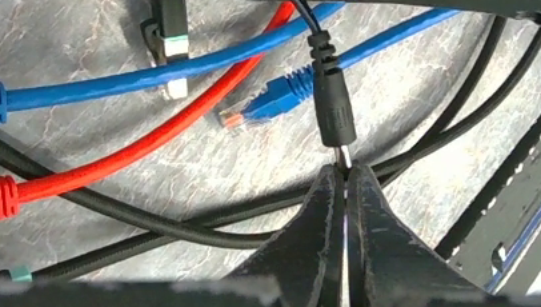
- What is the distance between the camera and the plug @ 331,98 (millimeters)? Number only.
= 130
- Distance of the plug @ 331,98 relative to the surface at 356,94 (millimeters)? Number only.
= 140
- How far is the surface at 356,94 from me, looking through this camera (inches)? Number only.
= 10
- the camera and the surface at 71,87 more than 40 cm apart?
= No
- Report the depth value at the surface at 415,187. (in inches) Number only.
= 12
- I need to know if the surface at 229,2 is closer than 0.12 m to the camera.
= No
